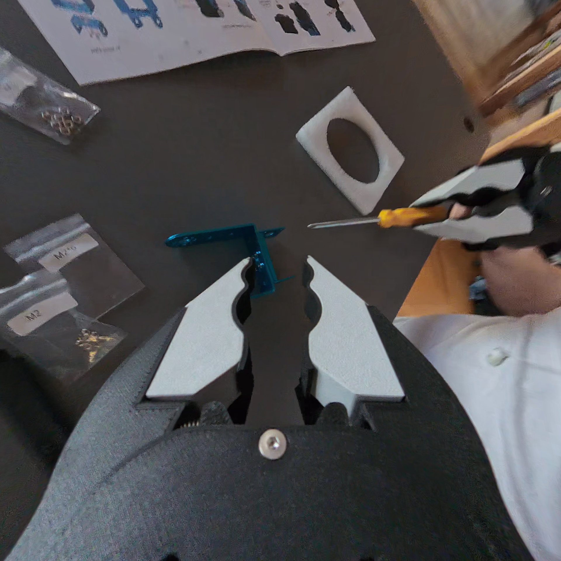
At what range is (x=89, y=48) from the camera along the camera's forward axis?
176mm

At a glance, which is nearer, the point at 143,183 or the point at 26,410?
the point at 26,410

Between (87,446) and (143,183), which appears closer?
(87,446)

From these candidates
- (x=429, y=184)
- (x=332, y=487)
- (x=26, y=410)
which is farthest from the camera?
(x=429, y=184)

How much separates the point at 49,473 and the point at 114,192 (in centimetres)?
16.5

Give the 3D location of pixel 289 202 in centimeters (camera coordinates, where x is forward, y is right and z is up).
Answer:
(23.1, 0.9, 7.7)

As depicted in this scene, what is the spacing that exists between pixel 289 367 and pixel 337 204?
0.587 ft

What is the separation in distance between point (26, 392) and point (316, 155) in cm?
28.3

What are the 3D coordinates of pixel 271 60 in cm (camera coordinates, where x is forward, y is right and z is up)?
(25.7, -0.9, 24.0)

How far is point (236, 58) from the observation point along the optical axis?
0.24 m

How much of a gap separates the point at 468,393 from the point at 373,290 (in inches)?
5.35

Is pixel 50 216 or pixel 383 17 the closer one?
pixel 50 216

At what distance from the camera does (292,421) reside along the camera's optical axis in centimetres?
19.2

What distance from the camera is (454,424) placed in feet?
0.19

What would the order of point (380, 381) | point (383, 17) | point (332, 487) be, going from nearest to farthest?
1. point (332, 487)
2. point (380, 381)
3. point (383, 17)

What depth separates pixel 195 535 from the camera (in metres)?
0.04

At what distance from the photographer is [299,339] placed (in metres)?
0.21

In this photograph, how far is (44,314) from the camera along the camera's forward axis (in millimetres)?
128

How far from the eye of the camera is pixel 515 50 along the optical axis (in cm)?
411.4

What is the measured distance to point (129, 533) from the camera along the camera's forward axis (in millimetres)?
39

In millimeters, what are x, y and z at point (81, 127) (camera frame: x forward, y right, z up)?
(164, -138, 106)

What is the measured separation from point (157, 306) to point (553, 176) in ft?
1.16

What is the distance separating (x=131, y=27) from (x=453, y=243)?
9.402 feet
